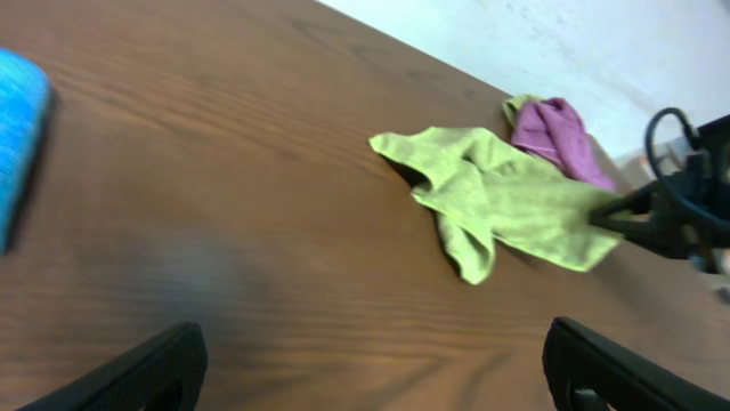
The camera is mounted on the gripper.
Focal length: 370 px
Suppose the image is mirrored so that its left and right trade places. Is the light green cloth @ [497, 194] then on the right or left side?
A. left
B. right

A. left

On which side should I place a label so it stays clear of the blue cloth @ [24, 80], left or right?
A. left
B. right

B. right

